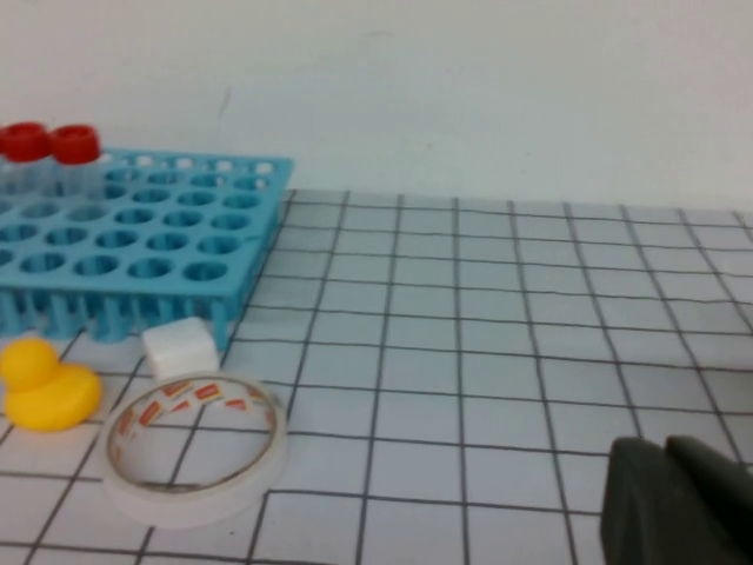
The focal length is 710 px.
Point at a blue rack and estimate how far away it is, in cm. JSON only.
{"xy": [168, 246], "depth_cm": 45.9}
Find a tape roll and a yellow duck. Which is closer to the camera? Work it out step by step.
Tape roll: at (173, 506), depth: about 32.3 cm
Yellow duck: at (53, 394), depth: about 36.9 cm
Comparison: 32.3 < 36.9
Closer to the camera: tape roll
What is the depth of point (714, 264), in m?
0.548
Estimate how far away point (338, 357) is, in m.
0.437
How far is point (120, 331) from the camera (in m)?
0.435
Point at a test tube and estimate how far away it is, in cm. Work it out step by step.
Pixel: (77, 150)
Edge pixels: (74, 124), (79, 194)
Size in the image = sqrt((79 - 74)^2 + (194 - 124)^2) = 70 px
Actual size: about 4.4 cm
Depth = focal length * actual size / size in the image = 710 * 4.4 / 70 = 44.6 cm
